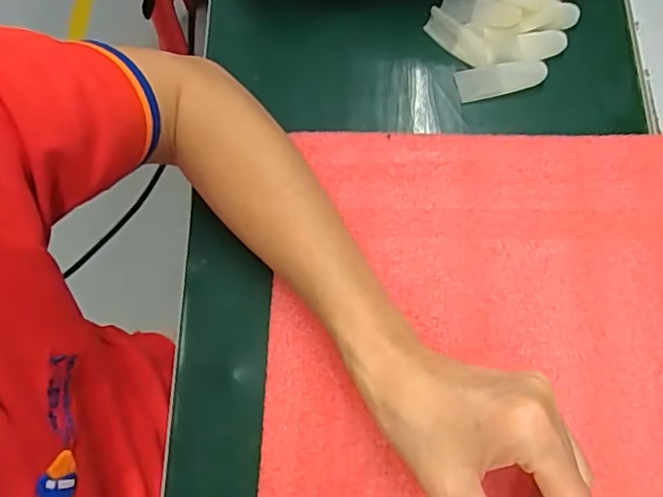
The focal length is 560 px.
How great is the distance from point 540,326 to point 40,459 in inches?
9.97

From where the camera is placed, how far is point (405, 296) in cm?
32.0

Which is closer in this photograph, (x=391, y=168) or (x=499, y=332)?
(x=499, y=332)

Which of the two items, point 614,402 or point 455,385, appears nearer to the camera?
point 455,385

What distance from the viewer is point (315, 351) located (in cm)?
31.4

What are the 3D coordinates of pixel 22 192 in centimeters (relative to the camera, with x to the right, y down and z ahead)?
(-13.2, -2.4, 25.4)

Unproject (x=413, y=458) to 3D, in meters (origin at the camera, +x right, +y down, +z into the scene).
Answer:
(0.036, 0.091, 0.236)

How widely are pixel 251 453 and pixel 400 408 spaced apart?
10.3cm

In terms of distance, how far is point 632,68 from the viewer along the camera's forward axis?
0.365 metres

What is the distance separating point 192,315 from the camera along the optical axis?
0.344 meters

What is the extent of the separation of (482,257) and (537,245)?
0.033 meters

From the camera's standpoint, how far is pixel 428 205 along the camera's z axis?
33.8 centimetres

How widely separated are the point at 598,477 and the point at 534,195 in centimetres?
16.2

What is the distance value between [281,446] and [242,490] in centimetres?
3.0

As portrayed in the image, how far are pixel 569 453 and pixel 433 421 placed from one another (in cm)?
5.6

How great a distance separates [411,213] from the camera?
338 mm

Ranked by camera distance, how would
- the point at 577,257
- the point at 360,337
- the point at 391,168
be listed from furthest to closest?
the point at 391,168, the point at 577,257, the point at 360,337

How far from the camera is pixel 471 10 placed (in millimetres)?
387

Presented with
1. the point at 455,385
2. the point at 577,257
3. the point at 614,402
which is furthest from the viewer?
the point at 577,257

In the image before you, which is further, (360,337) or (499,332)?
(499,332)

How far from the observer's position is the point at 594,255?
31.4 cm

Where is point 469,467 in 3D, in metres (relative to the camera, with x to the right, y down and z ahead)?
(0.058, 0.092, 0.226)

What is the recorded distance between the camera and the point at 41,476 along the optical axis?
0.801 feet
